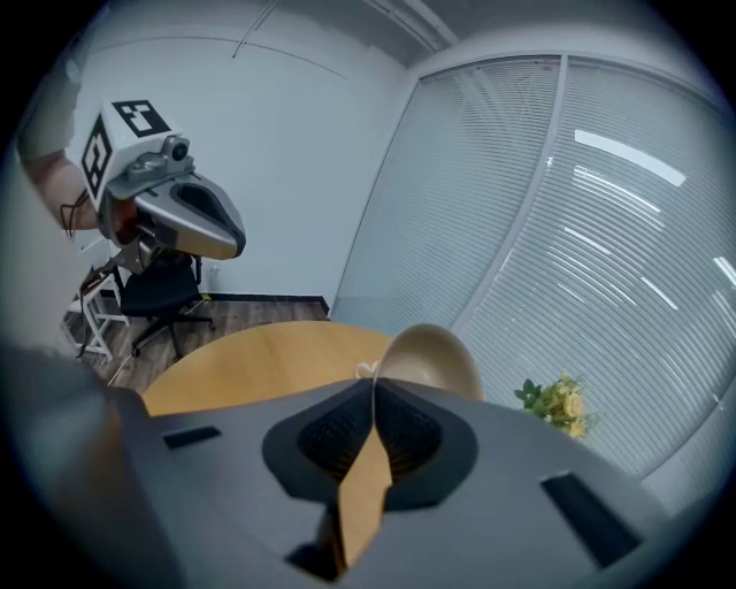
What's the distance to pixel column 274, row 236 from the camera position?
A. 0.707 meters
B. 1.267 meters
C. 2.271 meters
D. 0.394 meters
B.
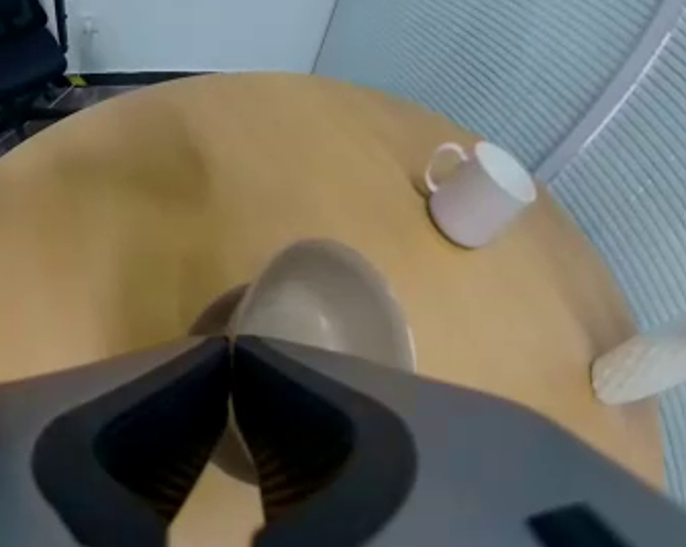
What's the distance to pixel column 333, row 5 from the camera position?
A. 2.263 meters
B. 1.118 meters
B.
